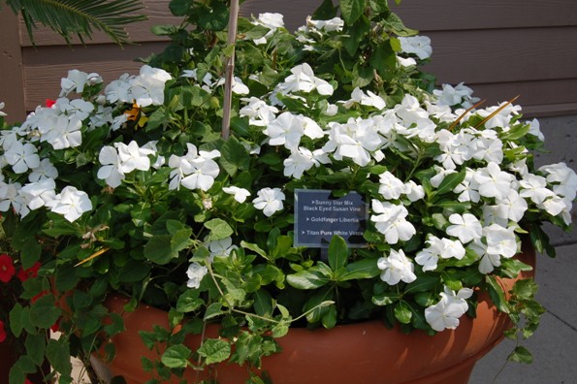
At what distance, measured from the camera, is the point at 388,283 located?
1.49 m

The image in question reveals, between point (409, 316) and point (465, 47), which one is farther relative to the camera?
point (465, 47)

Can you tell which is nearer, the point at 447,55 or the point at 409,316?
the point at 409,316

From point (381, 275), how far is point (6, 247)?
3.56 ft

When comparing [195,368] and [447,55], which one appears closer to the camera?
[195,368]

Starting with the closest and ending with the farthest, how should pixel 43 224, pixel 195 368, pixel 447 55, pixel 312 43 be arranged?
pixel 195 368 < pixel 43 224 < pixel 312 43 < pixel 447 55

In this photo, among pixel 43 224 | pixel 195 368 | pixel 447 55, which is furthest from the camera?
pixel 447 55

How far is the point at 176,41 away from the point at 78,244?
67 centimetres

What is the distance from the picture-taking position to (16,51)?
2.64 m

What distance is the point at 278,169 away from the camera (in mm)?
1663

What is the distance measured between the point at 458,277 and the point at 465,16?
75.9 inches

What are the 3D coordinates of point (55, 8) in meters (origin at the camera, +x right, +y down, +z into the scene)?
(-0.50, -0.40, 1.72)

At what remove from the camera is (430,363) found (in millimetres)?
1512

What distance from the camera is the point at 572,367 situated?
2705 millimetres

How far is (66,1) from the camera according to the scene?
173 cm

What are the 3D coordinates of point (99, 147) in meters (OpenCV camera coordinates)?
(-0.43, -0.10, 1.79)

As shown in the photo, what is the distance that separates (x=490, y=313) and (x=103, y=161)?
83 cm

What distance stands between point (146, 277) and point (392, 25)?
0.84 meters

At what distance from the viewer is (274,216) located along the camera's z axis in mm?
1619

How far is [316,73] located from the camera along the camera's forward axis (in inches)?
79.1

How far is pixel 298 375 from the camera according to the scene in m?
1.44

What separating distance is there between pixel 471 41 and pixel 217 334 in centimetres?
219

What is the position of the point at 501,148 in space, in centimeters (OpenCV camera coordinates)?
(48, -10, 178)
